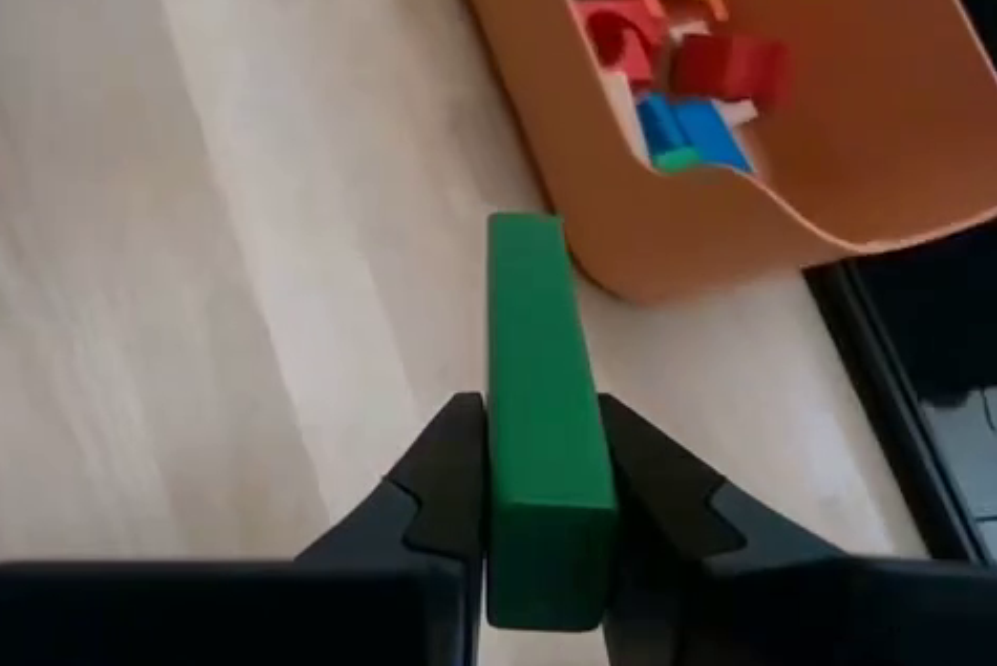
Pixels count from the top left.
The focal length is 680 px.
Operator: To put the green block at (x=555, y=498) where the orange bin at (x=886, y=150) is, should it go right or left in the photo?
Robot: Right.
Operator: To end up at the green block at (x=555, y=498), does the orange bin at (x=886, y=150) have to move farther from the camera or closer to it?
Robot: Closer.
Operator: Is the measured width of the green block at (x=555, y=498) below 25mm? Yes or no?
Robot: Yes.
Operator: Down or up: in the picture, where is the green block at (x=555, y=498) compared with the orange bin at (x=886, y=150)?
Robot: Down.
